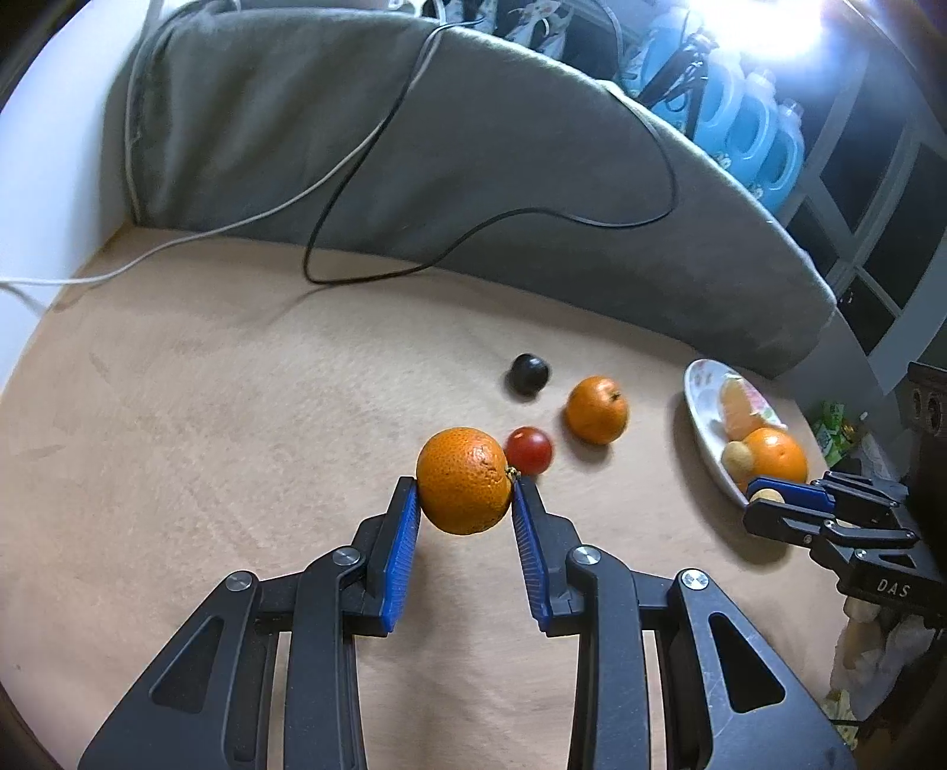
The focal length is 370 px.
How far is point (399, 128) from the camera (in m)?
0.196
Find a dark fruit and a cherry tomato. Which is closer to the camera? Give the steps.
Dark fruit: at (528, 374), depth ≈ 21.5 cm
Cherry tomato: at (528, 451), depth ≈ 17.5 cm
Depths: 17.5 < 21.5
Answer: cherry tomato
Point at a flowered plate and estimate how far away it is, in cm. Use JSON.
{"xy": [705, 439], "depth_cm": 21.3}
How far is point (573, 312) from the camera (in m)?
0.315
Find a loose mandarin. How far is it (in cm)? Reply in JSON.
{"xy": [596, 409], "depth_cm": 19.9}
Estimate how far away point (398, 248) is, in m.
0.269
